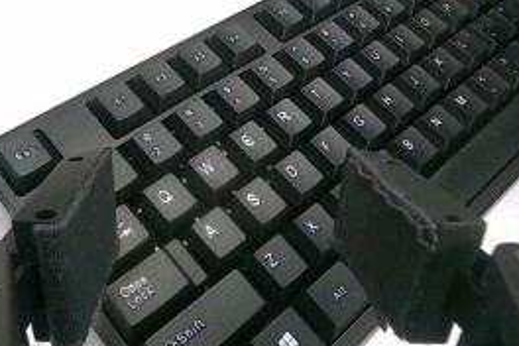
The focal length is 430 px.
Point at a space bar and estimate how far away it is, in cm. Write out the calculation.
Location: (462, 175)
Endpoints: (474, 135), (504, 165)
Size in the image = sqrt((504 - 474)**2 + (165 - 135)**2) = 42 px
Physical size ~ 1.7 cm
Distance = focal length * physical size / size in the image = 430 * 1.7 / 42 = 17.4 cm
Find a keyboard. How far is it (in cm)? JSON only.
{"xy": [439, 75], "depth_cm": 18.1}
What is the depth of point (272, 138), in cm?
16.0
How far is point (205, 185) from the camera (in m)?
0.14
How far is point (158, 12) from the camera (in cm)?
20.4
